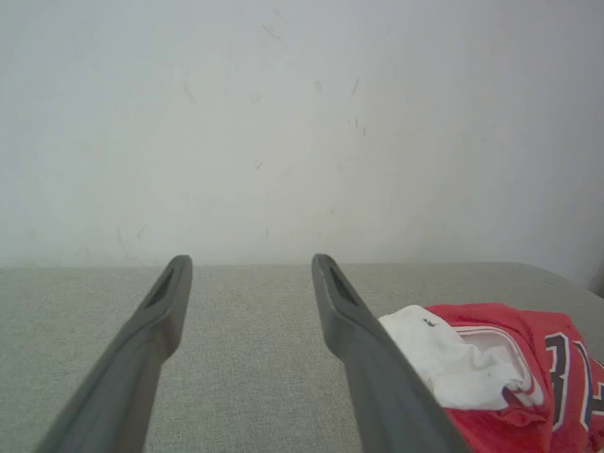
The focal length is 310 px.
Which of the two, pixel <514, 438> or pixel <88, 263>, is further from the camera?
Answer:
Pixel <88, 263>.
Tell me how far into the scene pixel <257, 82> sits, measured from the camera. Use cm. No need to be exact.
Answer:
~47 cm.
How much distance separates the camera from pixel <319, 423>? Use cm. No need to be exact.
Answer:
~24 cm.
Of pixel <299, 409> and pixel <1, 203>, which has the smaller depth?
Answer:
Pixel <299, 409>.
